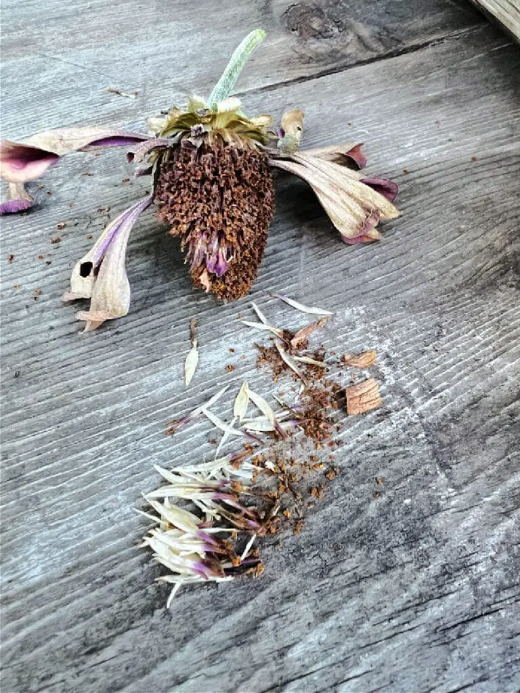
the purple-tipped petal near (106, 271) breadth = 1 cm
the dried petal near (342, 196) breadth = 1 cm
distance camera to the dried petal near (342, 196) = 18 cm
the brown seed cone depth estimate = 17 cm
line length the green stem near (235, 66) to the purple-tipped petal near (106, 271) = 4 cm
